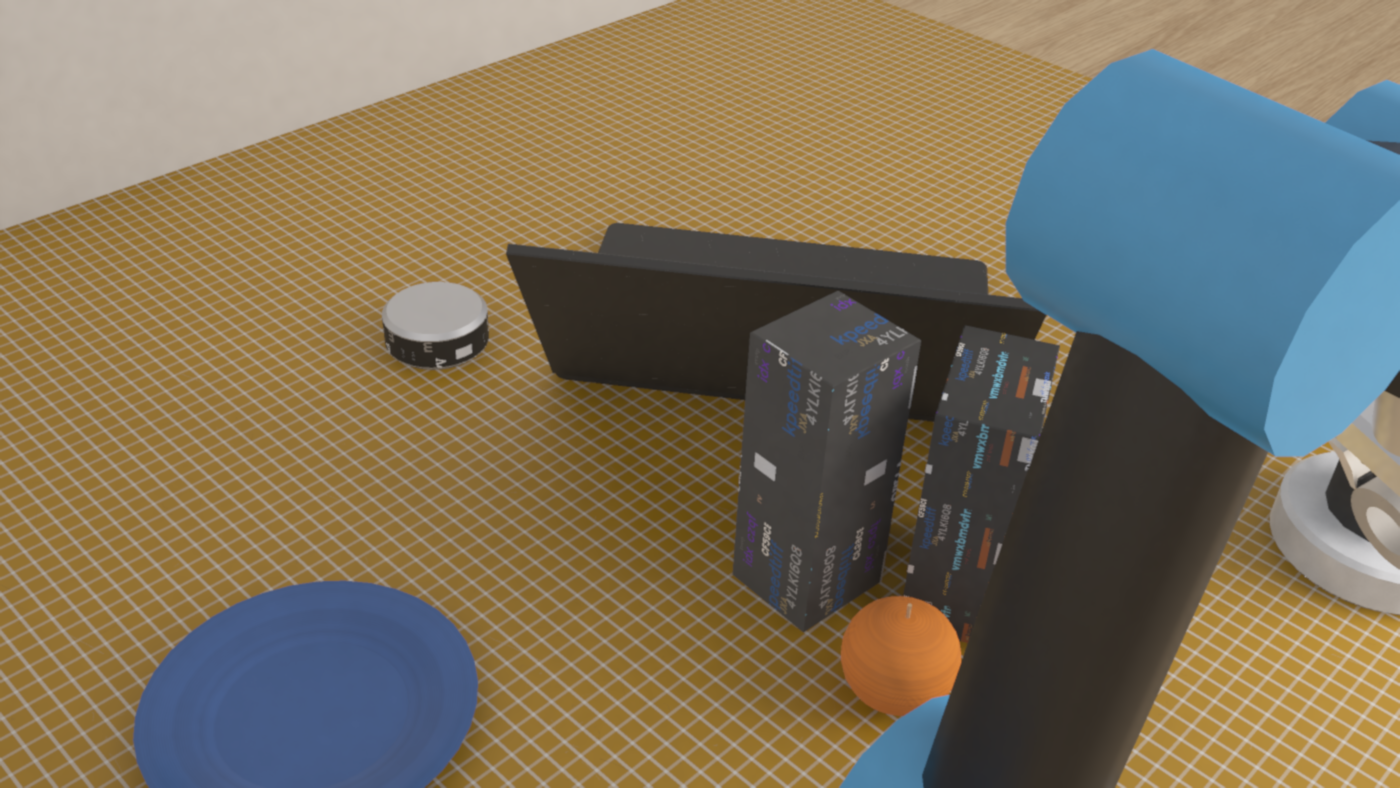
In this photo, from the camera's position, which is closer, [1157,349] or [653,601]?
[1157,349]

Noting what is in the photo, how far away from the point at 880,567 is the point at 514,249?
1.061 ft

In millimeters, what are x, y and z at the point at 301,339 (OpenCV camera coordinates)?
(-330, -45, 1142)

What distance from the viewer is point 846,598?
91.8cm

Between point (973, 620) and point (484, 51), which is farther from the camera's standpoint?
point (484, 51)

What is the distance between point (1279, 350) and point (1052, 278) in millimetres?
89

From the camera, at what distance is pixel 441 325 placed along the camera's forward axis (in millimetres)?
1105

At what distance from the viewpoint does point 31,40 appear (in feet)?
3.952

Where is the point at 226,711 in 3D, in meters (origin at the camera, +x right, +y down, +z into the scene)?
(-0.284, 0.190, 0.826)

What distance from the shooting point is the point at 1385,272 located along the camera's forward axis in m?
0.432

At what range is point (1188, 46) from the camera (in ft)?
11.793

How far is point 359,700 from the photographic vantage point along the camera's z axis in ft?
2.746

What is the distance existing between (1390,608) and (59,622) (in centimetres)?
87.6

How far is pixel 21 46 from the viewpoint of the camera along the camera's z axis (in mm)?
1201

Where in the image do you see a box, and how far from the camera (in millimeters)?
[977, 468], 815 millimeters

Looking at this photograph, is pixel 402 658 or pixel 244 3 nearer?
pixel 402 658

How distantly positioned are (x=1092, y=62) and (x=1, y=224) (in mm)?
2844

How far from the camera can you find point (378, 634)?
2.869 feet
